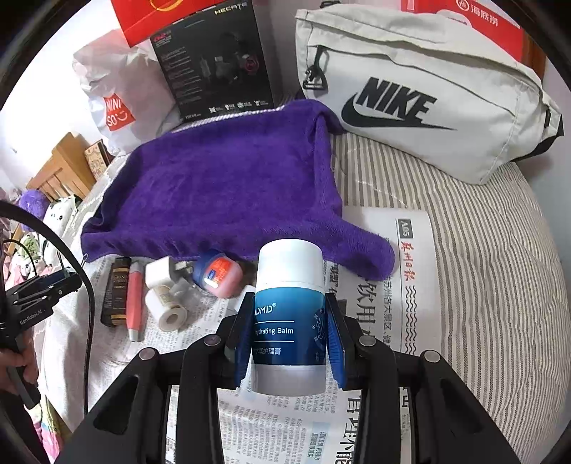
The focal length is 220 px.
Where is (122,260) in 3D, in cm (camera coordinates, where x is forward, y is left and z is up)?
(20.2, 19.6, -2.0)

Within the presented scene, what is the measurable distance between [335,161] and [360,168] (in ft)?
0.108

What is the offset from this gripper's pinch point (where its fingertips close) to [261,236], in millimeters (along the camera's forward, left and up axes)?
(37, 23, 41)

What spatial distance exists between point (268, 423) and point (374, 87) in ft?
1.096

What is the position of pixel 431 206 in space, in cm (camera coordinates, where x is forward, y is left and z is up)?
(19.6, -14.9, 3.8)

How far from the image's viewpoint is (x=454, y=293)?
0.147 meters

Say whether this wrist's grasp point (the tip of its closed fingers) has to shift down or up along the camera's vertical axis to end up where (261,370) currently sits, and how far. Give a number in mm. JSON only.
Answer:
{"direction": "down", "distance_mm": 21}

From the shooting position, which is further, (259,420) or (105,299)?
(105,299)

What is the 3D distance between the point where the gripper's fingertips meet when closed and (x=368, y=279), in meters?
0.071

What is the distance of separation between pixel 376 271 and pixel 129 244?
0.247 metres

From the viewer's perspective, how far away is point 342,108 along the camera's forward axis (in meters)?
0.242

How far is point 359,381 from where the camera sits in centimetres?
6.0

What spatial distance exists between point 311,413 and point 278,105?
1.506 ft

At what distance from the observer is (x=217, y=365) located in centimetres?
6.5

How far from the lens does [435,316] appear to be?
137 mm

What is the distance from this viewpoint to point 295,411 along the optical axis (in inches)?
4.64

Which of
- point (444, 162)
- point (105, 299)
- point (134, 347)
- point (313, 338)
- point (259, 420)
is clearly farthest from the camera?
point (444, 162)

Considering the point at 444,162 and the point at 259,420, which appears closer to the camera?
the point at 259,420

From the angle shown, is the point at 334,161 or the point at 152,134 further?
the point at 152,134

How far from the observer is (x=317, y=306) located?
0.098 m

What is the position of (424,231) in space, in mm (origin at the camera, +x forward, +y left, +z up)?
(171, -120, 10)

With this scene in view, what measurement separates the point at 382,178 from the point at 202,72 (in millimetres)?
364

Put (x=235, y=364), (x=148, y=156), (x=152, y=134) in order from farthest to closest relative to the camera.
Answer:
(x=152, y=134) > (x=148, y=156) > (x=235, y=364)

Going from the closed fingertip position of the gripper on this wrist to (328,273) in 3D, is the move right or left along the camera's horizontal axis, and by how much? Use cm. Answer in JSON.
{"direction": "right", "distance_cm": 3.0}

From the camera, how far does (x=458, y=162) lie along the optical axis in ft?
0.631

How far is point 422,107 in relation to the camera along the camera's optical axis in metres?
0.174

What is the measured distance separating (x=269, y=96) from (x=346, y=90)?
0.177 m
